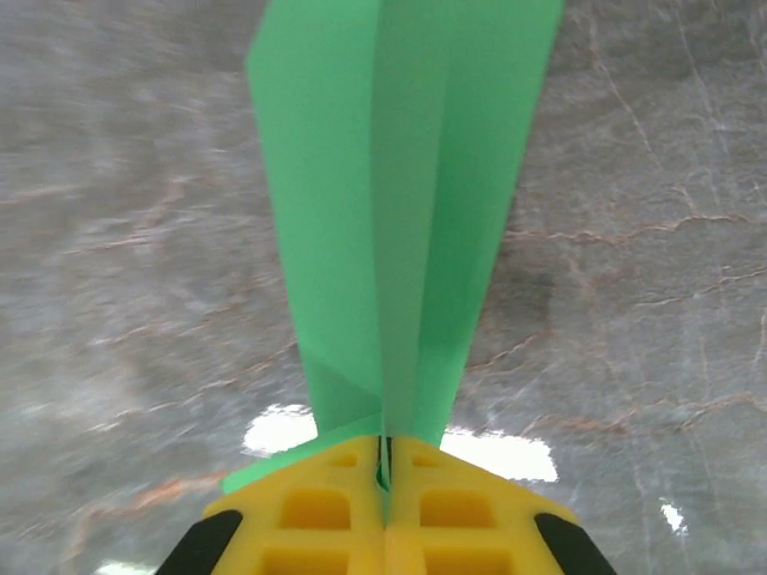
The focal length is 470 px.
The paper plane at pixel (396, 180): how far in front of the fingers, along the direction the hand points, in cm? 6.4
